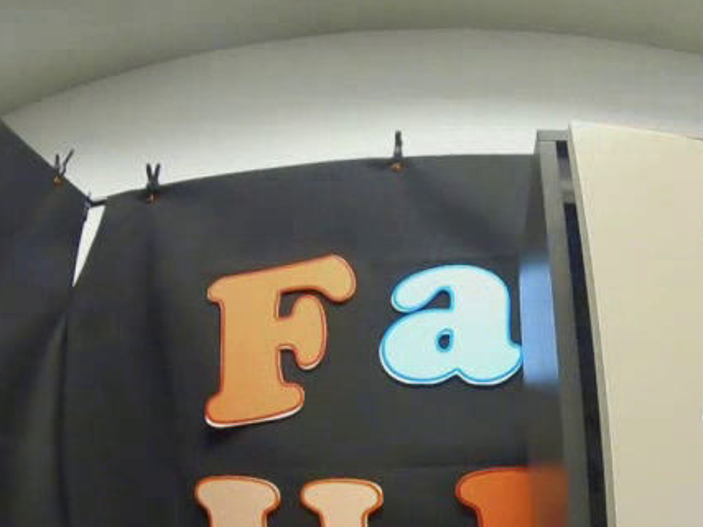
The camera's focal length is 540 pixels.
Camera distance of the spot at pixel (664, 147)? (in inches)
15.3 in

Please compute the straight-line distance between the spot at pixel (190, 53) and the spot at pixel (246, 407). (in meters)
2.027 m

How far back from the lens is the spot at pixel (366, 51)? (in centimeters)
187.8 cm

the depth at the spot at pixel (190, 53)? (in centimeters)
216.7 cm

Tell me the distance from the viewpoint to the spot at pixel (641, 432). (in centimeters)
26.3 cm

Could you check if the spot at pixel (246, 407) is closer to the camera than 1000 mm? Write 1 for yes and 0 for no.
1

